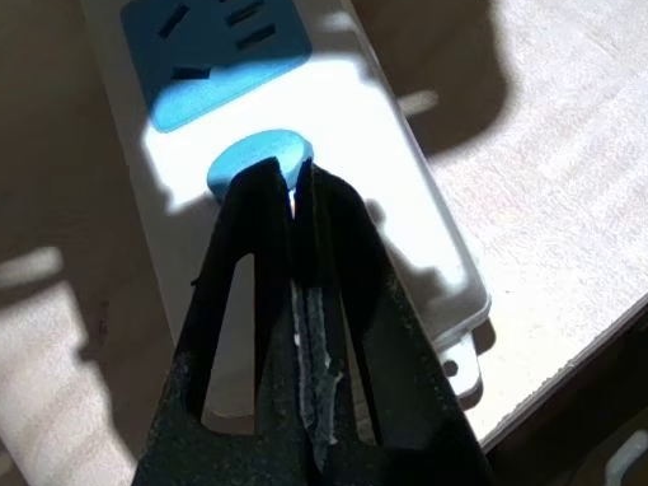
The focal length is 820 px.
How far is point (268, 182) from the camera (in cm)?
11.4
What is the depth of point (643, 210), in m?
0.161
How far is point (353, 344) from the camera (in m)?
0.094
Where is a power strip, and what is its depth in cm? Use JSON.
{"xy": [236, 59], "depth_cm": 15.7}
